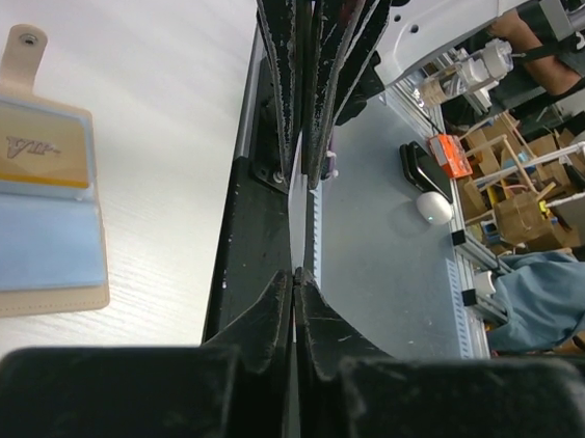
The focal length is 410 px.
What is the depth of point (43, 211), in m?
0.270
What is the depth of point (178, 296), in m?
0.329
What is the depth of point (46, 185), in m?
0.279
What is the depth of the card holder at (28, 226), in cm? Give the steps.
Actual span ~ 18.5 cm
Edges: (12, 28), (31, 313)
Apparent span = sqrt((31 - 12)**2 + (313 - 28)**2) = 286 px
Depth = focal length * actual span / apparent span = 410 * 18.5 / 286 = 26.5 cm
